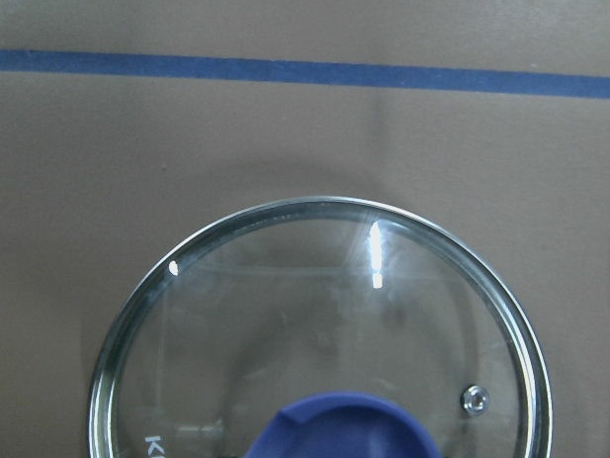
estimated depth of the point at x=331, y=128 (meters): 0.209
the point at x=564, y=334 z distance from camera (meters): 0.209
depth at the point at x=385, y=37 (meters): 0.208
